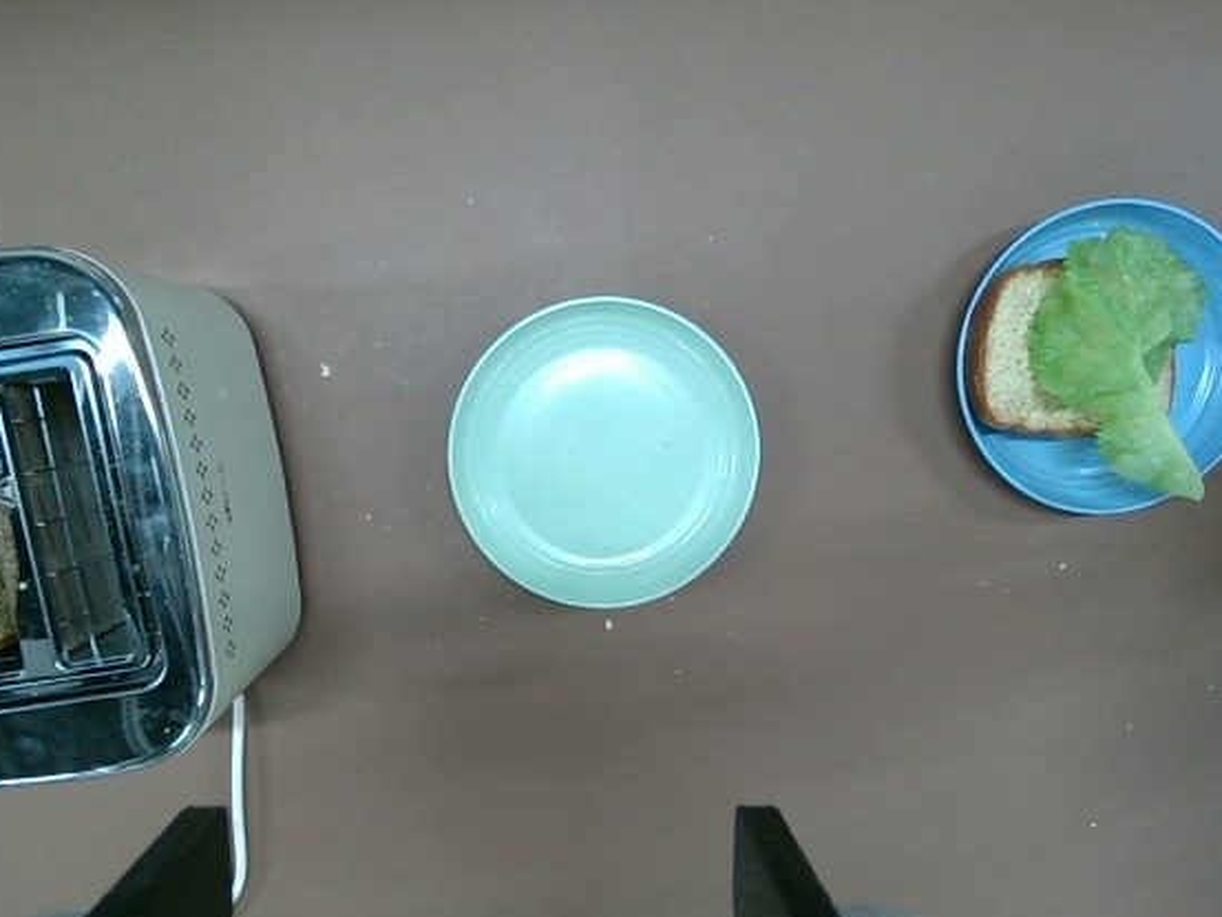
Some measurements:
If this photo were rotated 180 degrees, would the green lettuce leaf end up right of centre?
no
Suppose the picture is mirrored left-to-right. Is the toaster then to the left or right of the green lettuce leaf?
right
